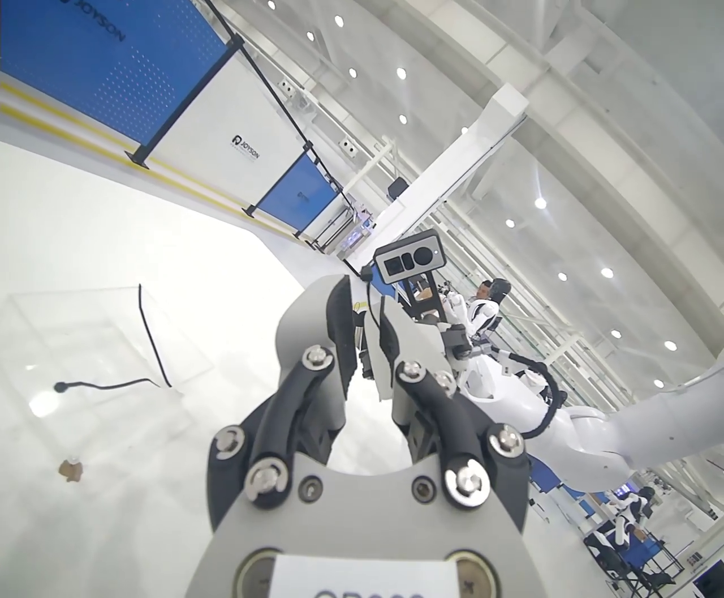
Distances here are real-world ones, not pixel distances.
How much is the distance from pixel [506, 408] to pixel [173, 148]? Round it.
approx 2.8 m

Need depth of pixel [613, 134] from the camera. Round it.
3.1 m.

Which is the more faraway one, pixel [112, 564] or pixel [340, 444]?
Pixel [340, 444], by depth.

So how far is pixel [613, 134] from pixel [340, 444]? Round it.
Approximately 4.7 m.

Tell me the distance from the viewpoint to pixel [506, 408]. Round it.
I'd estimate 0.3 m.

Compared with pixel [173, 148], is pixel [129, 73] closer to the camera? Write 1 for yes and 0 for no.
1

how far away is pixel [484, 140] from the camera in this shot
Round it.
Depth: 3.7 m.

